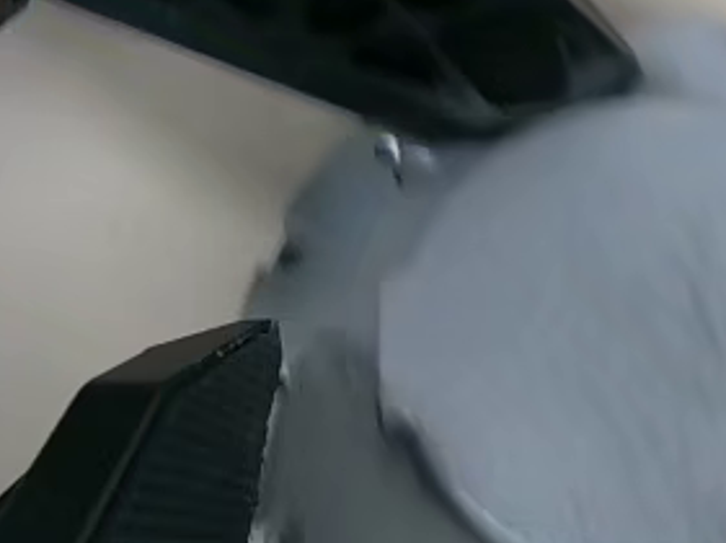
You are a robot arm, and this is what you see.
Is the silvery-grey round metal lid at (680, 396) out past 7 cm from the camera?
yes
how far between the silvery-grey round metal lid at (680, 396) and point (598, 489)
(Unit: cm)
approximately 1.4 cm
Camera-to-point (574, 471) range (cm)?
approximately 8.8 cm
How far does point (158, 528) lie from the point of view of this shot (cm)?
approximately 7.3 cm
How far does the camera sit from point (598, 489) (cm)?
approximately 8.8 cm
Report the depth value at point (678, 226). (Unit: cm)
approximately 10.0 cm
